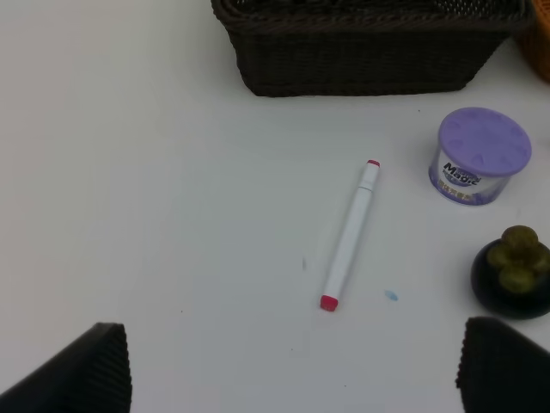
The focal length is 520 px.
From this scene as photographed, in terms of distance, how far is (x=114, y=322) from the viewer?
0.493 m

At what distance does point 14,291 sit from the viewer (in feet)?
1.662

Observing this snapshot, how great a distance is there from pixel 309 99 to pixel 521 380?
2.029 ft

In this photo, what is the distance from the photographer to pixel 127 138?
2.071ft

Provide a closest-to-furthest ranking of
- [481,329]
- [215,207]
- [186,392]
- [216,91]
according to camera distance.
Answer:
[481,329], [186,392], [215,207], [216,91]

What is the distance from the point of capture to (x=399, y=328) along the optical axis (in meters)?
0.503

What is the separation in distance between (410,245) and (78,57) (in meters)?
0.505

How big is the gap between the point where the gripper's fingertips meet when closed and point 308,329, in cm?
38.3

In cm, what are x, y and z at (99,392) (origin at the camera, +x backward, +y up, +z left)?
(-10.5, -3.6, 3.6)

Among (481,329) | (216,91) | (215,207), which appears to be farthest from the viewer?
(216,91)

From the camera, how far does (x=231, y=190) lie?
1.945 ft

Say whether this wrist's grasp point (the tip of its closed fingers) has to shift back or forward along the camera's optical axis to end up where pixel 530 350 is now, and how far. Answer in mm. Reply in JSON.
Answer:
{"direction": "back", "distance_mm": 23}

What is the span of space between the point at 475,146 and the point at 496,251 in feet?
0.379

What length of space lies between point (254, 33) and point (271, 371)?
0.338 metres

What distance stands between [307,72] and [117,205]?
271 mm

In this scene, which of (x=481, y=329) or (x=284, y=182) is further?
(x=284, y=182)

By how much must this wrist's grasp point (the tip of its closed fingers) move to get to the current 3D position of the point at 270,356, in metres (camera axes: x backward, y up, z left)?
(-0.356, -0.104, 0.012)

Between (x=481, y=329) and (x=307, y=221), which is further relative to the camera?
(x=307, y=221)

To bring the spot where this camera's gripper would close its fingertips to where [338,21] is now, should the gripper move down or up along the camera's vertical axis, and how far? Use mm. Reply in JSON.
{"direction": "up", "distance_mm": 225}

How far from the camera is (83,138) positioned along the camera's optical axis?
0.627 metres

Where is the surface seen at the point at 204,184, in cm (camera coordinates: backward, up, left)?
(-59.6, 2.9, 8.6)

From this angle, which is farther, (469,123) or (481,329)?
(469,123)

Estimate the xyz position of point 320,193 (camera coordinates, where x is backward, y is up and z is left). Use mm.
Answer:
(-597, 19, -46)

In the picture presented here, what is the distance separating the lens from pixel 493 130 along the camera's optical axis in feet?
1.815

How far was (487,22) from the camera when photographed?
55.1 cm

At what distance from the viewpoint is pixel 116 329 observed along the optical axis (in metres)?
0.117

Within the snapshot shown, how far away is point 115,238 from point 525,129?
520mm
